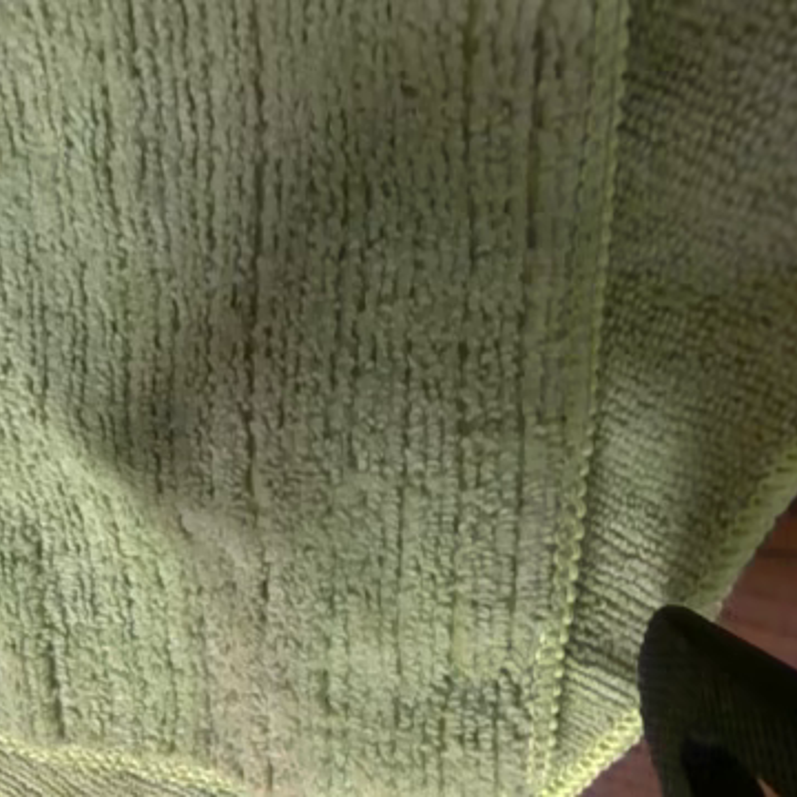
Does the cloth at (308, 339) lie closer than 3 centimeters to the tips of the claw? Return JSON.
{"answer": false}
